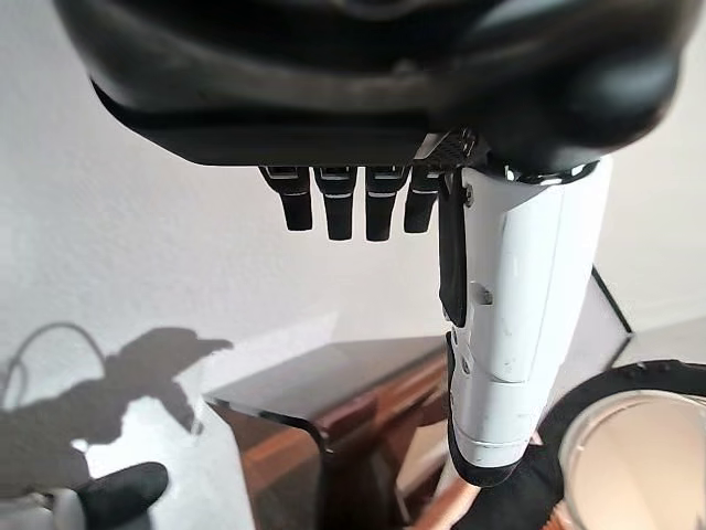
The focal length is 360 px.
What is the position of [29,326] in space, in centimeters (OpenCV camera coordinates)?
(-47.6, 9.4, 50.8)

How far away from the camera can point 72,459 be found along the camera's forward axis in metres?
0.488

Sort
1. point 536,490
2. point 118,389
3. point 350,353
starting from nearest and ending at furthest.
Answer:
point 536,490
point 118,389
point 350,353

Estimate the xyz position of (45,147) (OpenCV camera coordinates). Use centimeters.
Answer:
(-52.3, -18.6, 58.7)

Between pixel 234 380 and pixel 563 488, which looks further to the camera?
pixel 234 380

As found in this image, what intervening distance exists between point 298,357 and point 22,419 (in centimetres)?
40.3

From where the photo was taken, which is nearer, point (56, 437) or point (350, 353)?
point (56, 437)

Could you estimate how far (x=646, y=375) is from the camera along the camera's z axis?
1.829 feet

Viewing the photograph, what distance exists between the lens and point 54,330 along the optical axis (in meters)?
0.521

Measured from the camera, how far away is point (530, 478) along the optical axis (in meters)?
0.398

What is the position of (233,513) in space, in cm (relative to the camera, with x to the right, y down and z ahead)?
(-20.7, 40.4, 57.0)

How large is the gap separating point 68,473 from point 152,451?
0.327ft

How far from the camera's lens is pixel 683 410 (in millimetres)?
503

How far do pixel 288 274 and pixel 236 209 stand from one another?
17.0cm

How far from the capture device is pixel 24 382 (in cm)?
48.7

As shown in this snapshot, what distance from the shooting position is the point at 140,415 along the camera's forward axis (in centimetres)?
54.5

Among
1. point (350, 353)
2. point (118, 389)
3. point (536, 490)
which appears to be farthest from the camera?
point (350, 353)

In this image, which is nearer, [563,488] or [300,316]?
[563,488]

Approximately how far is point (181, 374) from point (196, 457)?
0.131m

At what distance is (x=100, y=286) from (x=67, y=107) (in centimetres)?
32.9

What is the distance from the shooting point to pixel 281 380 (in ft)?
2.218

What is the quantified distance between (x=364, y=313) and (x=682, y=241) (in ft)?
4.494

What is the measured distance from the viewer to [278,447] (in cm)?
63.7
